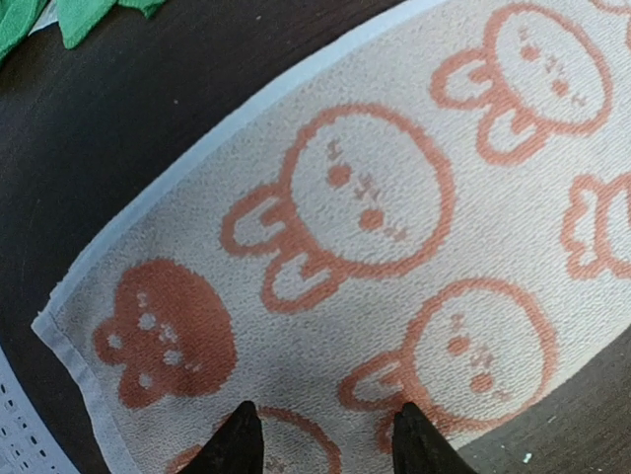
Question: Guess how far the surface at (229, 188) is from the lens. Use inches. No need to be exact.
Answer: 4 in

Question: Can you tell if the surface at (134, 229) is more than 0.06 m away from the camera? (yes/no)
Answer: yes

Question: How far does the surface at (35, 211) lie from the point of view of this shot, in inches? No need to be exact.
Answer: 5 in

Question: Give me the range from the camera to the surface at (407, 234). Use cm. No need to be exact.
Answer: 9 cm

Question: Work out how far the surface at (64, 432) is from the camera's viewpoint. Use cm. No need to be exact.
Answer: 13 cm

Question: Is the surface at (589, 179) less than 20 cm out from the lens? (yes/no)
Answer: yes

